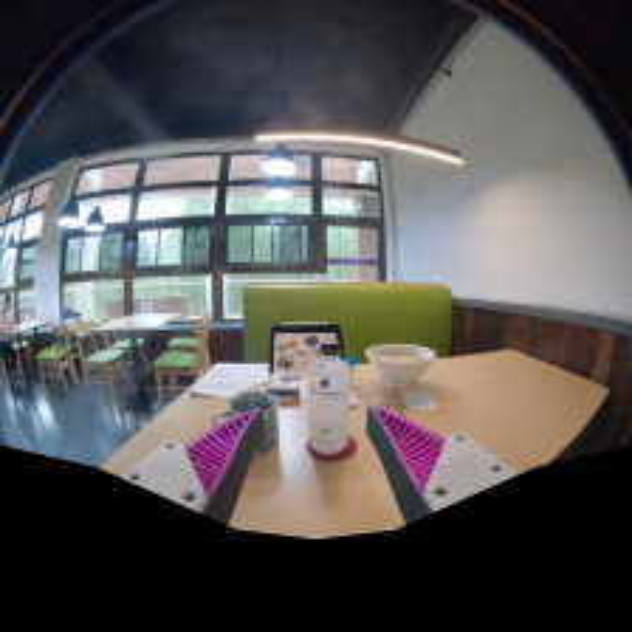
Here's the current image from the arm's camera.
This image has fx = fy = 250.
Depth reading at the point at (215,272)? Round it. ~3.1 m
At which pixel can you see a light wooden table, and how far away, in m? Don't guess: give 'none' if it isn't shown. (509,402), 0.5 m
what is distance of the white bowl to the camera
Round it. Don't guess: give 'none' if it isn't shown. ~0.6 m
